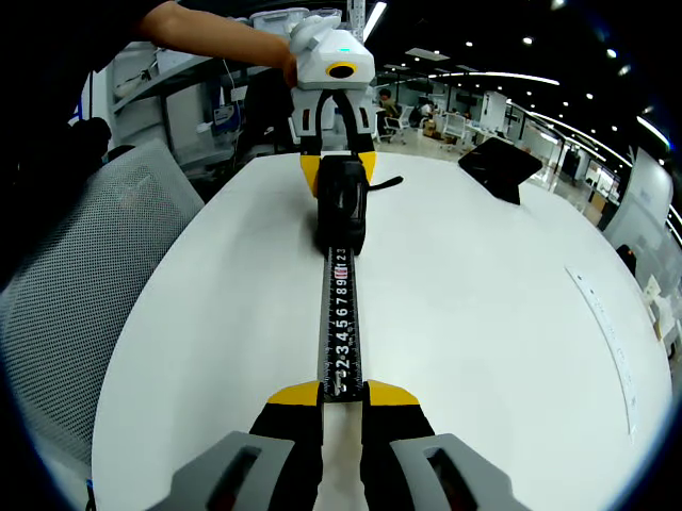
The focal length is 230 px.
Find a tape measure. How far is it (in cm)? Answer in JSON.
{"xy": [342, 382], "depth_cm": 12.0}
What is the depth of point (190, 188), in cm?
30.2
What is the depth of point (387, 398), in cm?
8.7
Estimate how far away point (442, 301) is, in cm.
18.5
